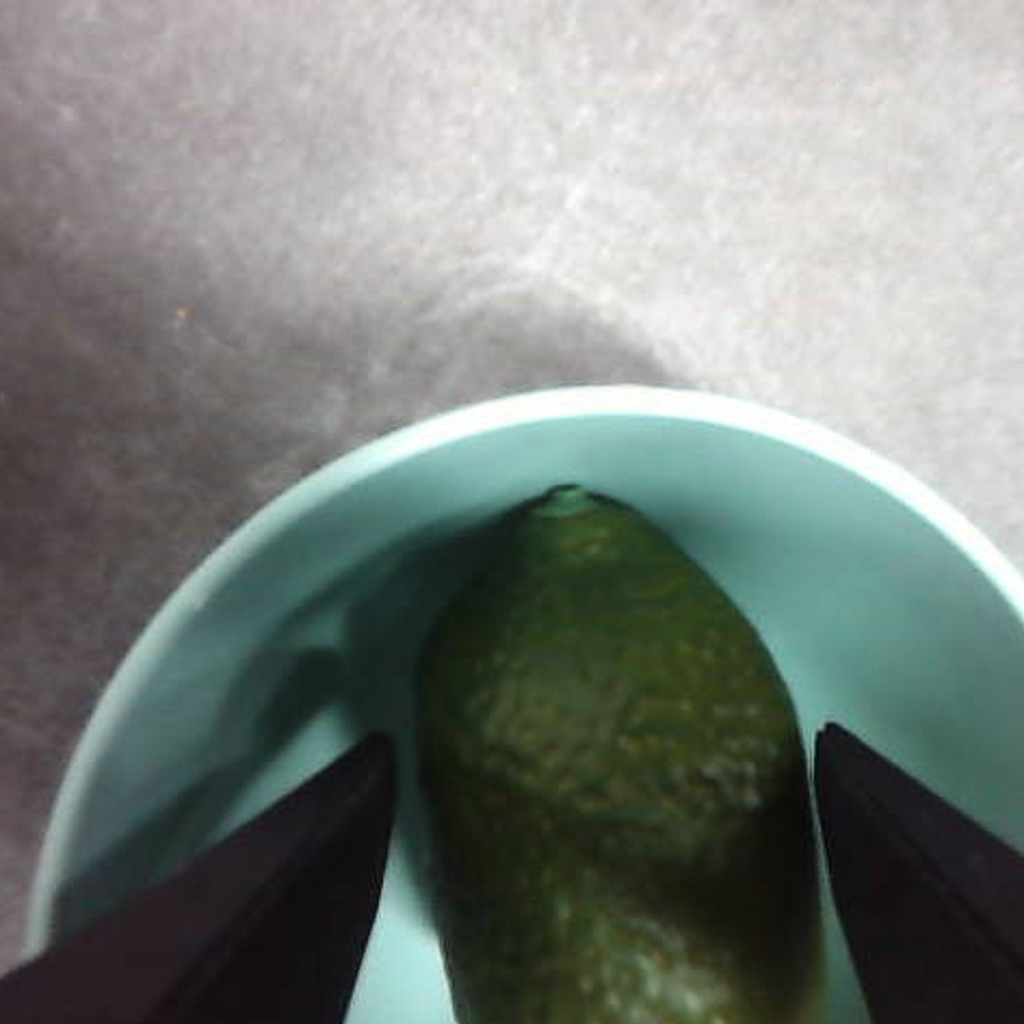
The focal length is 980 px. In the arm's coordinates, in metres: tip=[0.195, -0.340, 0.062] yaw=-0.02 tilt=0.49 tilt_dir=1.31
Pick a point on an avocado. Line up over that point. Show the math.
Avocado: at (615, 782)
Going straight down, the gripper lands at: (617, 757)
Error right in the image ≈ -0.003 m
Error up in the image ≈ 0.001 m
Image right, in the arm's axes = (cos(yaw), sin(yaw)) = (cos(-0.02), sin(-0.02)) = (1.000, -0.020)
Image up, in the arm's axes = (-sin(yaw), cos(yaw)) = (0.020, 1.000)
Move = error right · image right + error up · image up = -0.003 · (1.000, -0.020) + 0.001 · (0.020, 1.000) = (-0.003, 0.001) m
New position = tip + move = (0.195, -0.340) + (-0.003, 0.001) = (0.192, -0.339) m
Length of the move = √((-0.003)² + 0.001²) = 0.003 m
Lined up before moving (within 0.02 m)? 0.003 < 0.02, so yes
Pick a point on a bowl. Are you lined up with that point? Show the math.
Bowl: at (228, 652)
Going straight down, the gripper lands at: (617, 757)
Error right in the image ≈ -0.044 m
Error up in the image ≈ 0.014 m
Image right, in the arm's axes = (cos(yaw), sin(yaw)) = (cos(-0.02), sin(-0.02)) = (1.000, -0.020)
Image up, in the arm's axes = (-sin(yaw), cos(yaw)) = (0.020, 1.000)
Move = error right · image right + error up · image up = -0.044 · (1.000, -0.020) + 0.014 · (0.020, 1.000) = (-0.044, 0.015) m
New position = tip + move = (0.195, -0.340) + (-0.044, 0.015) = (0.151, -0.325) m
Length of the move = √((-0.044)² + 0.015²) = 0.046 m
Lined up (within 0.02 m)? 0.046 ≥ 0.02, so no
